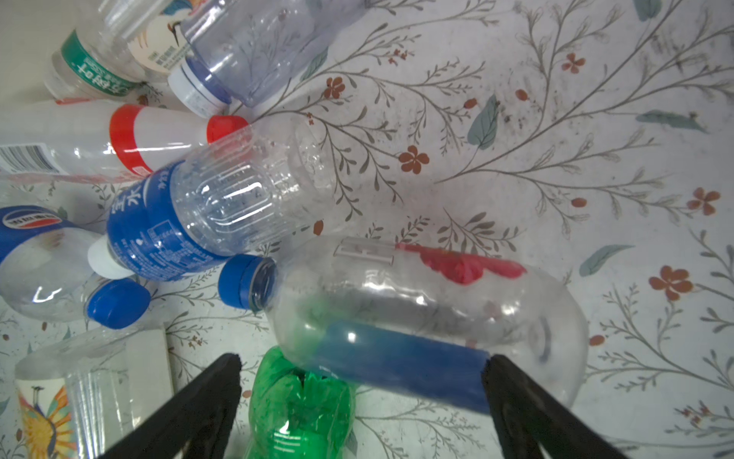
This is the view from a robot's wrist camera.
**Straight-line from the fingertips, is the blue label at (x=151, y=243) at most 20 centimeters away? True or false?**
True.

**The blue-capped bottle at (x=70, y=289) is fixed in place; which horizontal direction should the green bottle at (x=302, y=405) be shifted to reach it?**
left

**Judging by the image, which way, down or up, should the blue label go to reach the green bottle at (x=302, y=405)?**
down

